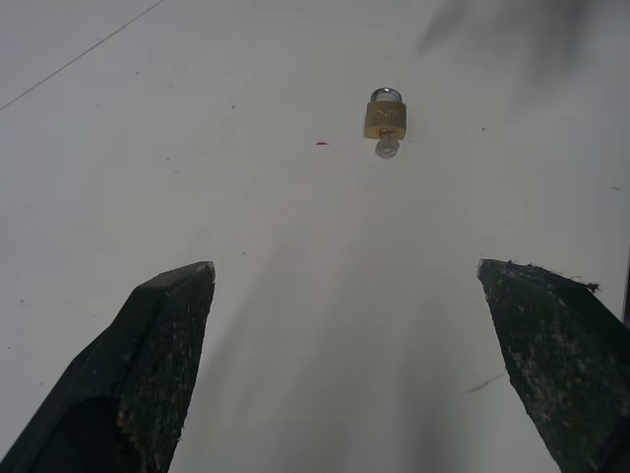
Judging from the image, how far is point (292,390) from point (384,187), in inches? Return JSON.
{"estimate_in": 4.5}
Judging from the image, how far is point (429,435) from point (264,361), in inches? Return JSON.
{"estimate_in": 2.8}
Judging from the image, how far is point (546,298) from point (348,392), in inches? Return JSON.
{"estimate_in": 3.9}
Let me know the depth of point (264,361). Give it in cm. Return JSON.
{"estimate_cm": 16.3}
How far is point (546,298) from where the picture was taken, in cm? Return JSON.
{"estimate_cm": 7.4}
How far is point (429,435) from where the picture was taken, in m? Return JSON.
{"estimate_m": 0.140}
